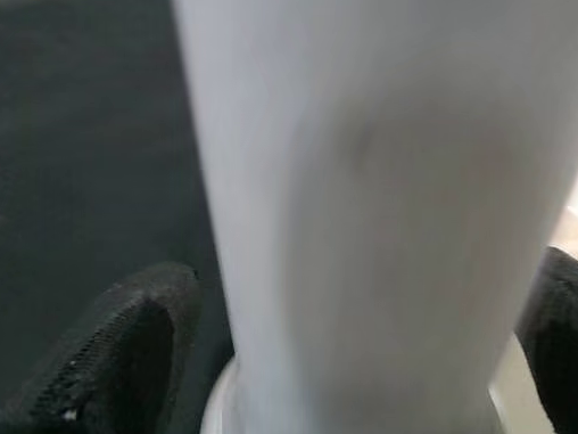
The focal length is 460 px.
Tell me how much more distant the spot at pixel (147, 272) is than the spot at pixel (154, 334).
Answer:
Just about 0.021 m.
Q: distance between the spot at pixel (147, 272) and the spot at pixel (550, 338)?
Answer:
Looks like 0.076 m.
How far do you reckon the spot at pixel (68, 370) is from the spot at pixel (154, 334)?
Answer:
Close to 0.016 m.
Find the distance between the spot at pixel (173, 332) and the spot at pixel (168, 340).
Answer:
Around 0.002 m, point to point.
